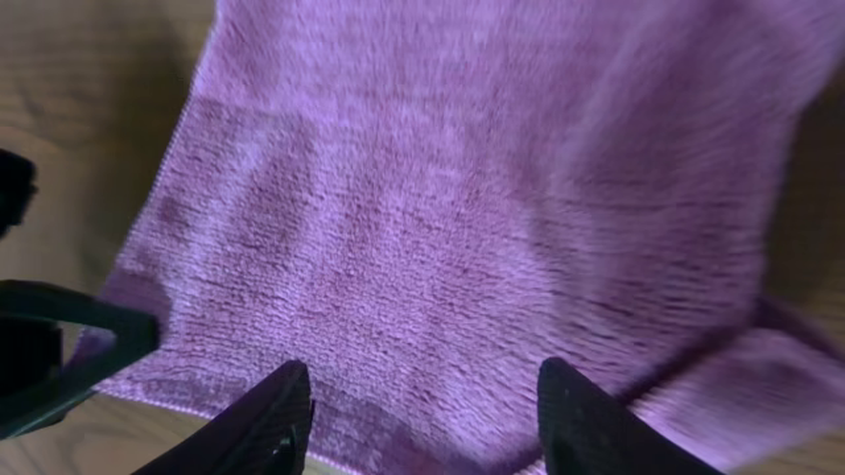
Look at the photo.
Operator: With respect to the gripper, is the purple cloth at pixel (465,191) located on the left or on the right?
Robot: Right
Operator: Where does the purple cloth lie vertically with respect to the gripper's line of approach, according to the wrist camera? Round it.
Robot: Up: 2cm
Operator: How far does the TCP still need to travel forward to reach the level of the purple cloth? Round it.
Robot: Around 8cm
